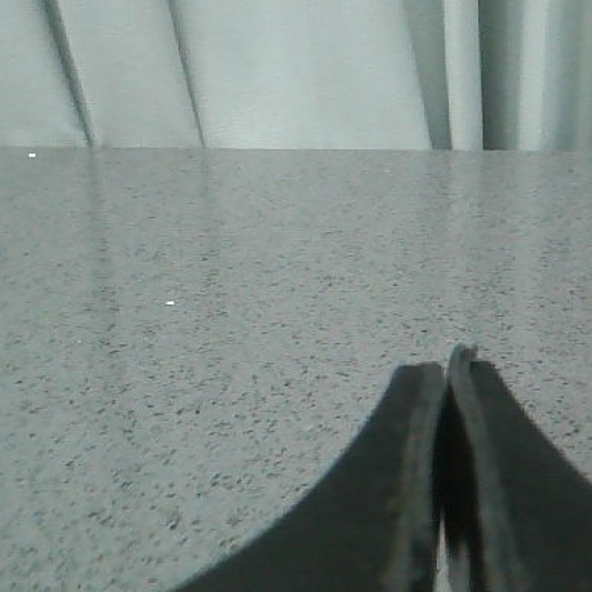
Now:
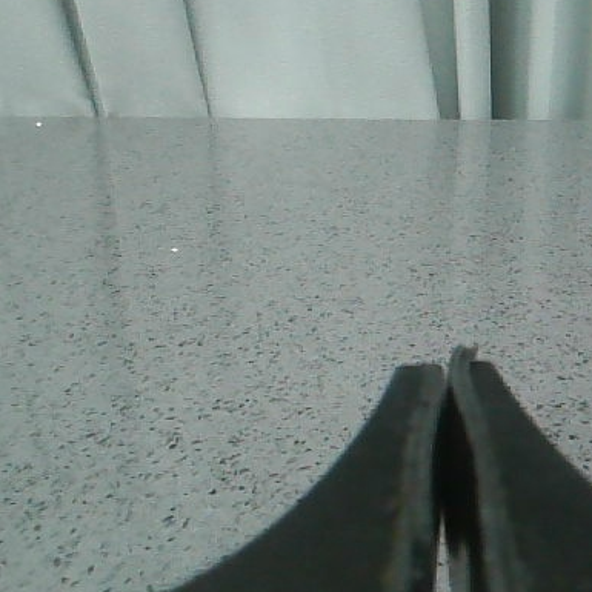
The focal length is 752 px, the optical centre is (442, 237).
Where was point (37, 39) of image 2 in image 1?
[29, 70]
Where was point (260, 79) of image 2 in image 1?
[253, 109]
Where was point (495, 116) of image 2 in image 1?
[487, 147]
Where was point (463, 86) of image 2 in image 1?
[455, 117]
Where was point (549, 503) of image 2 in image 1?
on the gripper
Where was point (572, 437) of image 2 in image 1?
hidden
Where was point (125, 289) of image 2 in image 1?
[122, 348]
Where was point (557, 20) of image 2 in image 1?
[547, 53]
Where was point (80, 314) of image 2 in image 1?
[79, 377]
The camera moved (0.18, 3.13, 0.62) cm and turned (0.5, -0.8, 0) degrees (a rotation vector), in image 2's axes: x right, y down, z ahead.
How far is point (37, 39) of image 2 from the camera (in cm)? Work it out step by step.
Same point in image 1: (29, 70)
Lens distortion: small
With the camera's turn undone = (29, 70) rotated by (-0.5, 0.8, 0) degrees = (43, 78)
Shift in y = 78 − 39 = 39 px
Pixels from centre = 78 − 237 = -159 px
Depth = (focal length × move down − pixels from centre × move ahead) ÷ shift = (752 × 3.13 − (-159) × 0.62) ÷ 39 = (2353.76 − (-98.58)) ÷ 39 = 2452.34 ÷ 39 = 62.9 cm
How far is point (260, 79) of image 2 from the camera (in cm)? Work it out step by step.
Same point in image 1: (253, 109)
Lens distortion: small
With the camera's turn undone = (253, 109) rotated by (-0.5, 0.8, 0) degrees = (264, 116)
Shift in y = 116 − 79 = 37 px
Pixels from centre = 116 − 237 = -121 px
Depth = (focal length × move down − pixels from centre × move ahead) ÷ shift = (752 × 3.13 − (-121) × 0.62) ÷ 37 = (2353.76 − (-75.02)) ÷ 37 = 2428.78 ÷ 37 = 65.6 cm
